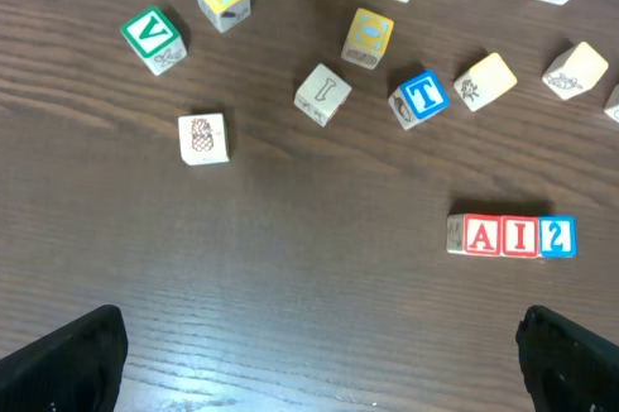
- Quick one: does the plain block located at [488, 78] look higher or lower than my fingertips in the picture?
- In the picture, the plain block located at [488, 78] appears higher than the fingertips.
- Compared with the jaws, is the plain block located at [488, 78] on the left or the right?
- I'm going with right.
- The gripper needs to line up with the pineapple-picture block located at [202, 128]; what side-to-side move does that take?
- That's 8.0 cm left.
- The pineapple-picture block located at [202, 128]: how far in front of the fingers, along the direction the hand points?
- It's 20.0 cm.
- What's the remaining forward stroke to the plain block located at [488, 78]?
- About 24.9 cm, forward only.
